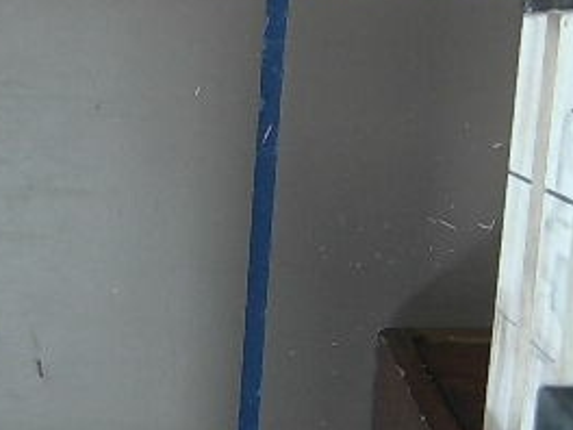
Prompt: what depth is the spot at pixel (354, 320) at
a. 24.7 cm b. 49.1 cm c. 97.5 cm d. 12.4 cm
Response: b

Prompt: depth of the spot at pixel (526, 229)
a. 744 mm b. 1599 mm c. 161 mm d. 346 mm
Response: d

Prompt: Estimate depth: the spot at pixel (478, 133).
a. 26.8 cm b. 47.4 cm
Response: b

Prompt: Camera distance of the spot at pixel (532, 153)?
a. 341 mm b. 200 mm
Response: a

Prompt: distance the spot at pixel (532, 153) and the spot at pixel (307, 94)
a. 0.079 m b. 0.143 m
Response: b

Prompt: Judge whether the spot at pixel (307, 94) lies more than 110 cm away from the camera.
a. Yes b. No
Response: b

